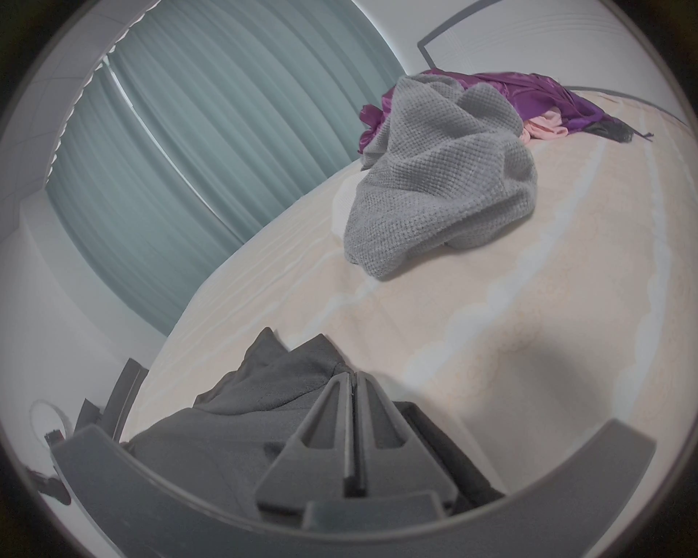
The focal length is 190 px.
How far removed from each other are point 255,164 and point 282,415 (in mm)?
1374

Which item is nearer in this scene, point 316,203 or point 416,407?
point 416,407

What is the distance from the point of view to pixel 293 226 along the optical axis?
18.60 inches

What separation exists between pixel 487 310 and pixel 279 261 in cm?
31.0

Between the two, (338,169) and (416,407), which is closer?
(416,407)

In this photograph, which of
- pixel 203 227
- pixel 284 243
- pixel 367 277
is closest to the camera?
pixel 367 277

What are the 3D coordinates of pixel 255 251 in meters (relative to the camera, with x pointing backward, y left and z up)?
(-0.565, 0.300, 0.087)

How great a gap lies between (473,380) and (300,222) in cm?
47.5

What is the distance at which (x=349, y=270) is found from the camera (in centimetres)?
16.9

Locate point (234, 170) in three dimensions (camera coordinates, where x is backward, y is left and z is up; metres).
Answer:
(-1.019, 0.755, 0.712)

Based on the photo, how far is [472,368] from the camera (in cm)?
6.7

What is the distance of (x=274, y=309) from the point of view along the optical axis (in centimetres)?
20.1

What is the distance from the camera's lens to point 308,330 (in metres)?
0.14

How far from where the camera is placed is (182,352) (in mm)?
325

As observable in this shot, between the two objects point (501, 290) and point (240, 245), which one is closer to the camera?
point (501, 290)

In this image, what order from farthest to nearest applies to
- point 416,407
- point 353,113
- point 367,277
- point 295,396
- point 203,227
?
point 203,227 > point 353,113 > point 367,277 > point 295,396 > point 416,407

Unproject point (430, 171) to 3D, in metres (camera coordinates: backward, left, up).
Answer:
(-0.101, -0.051, 0.066)

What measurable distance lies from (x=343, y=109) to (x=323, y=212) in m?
1.12

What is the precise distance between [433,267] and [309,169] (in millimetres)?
1278

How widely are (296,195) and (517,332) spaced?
4.427 ft

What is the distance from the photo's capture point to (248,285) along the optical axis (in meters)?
0.34

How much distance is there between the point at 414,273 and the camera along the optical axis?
0.408 feet

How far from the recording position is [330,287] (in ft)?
0.55
